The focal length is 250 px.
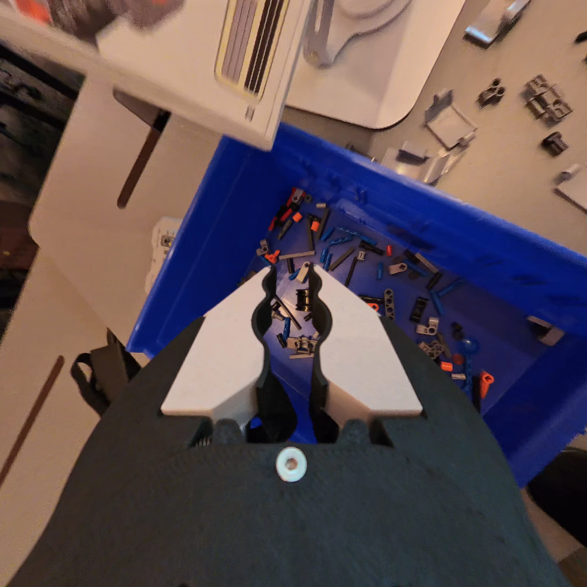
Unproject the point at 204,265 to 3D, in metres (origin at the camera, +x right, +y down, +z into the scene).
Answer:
(-0.081, -0.026, 0.223)

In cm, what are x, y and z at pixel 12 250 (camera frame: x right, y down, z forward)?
(-171.8, -26.3, 150.7)

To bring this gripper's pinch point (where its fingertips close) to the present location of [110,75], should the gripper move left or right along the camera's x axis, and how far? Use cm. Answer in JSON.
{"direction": "left", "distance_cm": 6.0}

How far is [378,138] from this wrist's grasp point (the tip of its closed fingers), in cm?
17.4

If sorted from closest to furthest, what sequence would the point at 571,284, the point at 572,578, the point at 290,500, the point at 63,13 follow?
the point at 290,500 → the point at 63,13 → the point at 571,284 → the point at 572,578

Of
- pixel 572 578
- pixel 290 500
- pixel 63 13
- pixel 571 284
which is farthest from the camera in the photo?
pixel 572 578

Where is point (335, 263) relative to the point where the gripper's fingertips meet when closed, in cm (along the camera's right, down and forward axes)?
(4.1, -1.4, 9.0)

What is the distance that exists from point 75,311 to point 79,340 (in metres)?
0.050

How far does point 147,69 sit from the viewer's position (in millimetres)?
82

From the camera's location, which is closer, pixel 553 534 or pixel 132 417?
pixel 132 417

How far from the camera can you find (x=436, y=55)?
8.32 inches

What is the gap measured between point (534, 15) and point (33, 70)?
6.432 ft

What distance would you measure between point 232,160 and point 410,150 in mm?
150

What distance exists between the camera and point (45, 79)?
48.44 inches

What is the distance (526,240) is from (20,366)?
30.61 inches

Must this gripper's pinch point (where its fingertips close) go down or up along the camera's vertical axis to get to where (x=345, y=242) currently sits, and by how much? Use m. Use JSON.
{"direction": "up", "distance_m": 0.035}

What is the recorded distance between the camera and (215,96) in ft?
0.299

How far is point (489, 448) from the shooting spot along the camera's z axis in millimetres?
55

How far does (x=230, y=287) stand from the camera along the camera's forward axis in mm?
274

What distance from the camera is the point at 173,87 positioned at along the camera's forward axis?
86mm

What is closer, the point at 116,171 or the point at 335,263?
the point at 335,263

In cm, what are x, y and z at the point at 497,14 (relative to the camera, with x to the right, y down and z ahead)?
(16.3, -22.2, 19.6)

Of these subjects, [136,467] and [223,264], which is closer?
[136,467]

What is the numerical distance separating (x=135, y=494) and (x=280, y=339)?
21.9 centimetres

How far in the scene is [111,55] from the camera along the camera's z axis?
0.254 feet

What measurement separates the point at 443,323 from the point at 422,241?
8.0cm

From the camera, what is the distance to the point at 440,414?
0.062m
